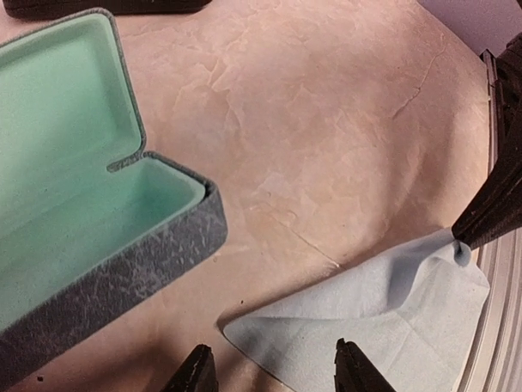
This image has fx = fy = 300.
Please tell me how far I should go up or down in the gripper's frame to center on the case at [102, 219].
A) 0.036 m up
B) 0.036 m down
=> A
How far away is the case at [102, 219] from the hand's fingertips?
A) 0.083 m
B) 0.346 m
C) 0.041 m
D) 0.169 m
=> A
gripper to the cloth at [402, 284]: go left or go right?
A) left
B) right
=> B
